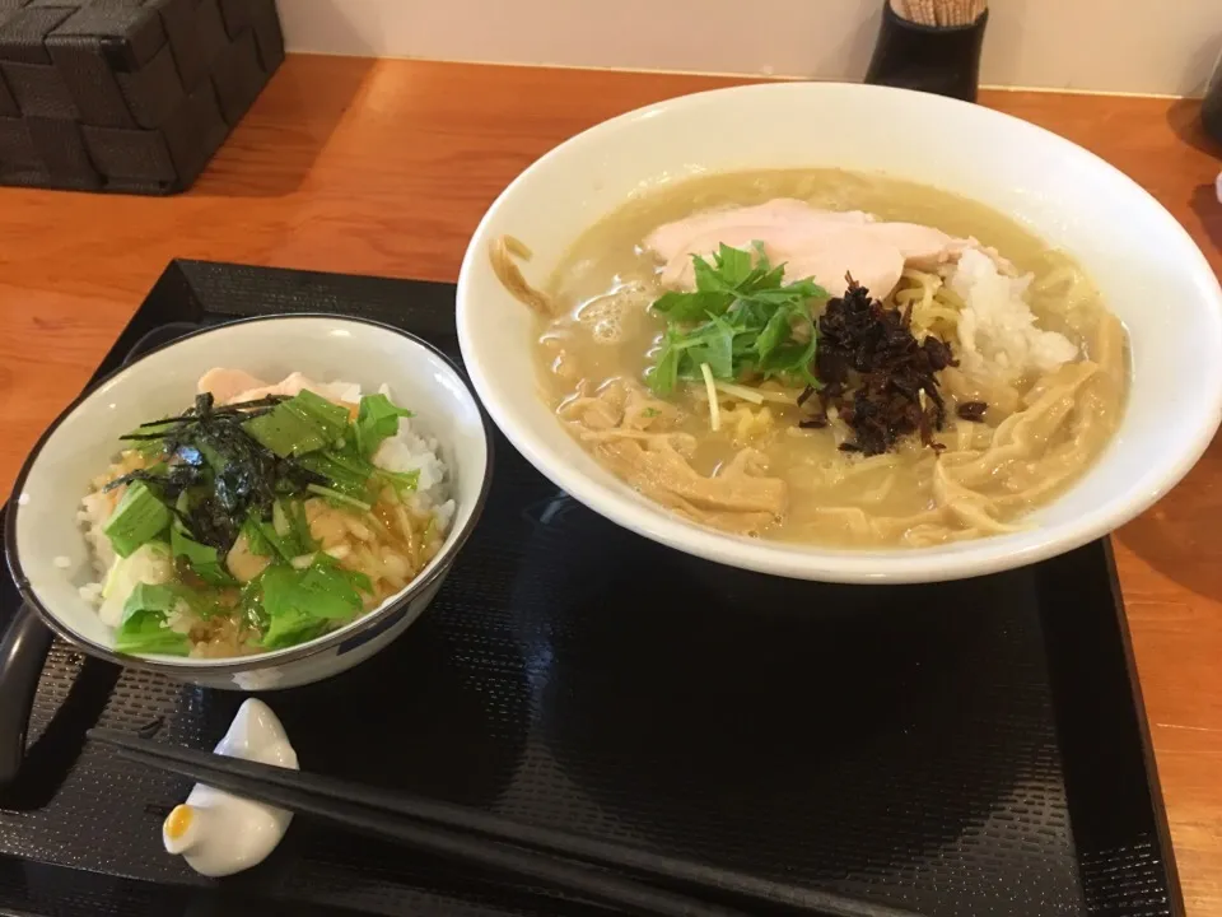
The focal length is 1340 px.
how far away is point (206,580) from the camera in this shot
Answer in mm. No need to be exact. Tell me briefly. Close to 331mm.
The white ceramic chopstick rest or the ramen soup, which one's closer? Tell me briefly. The white ceramic chopstick rest, I think.
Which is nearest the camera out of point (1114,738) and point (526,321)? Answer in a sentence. I'd say point (1114,738).
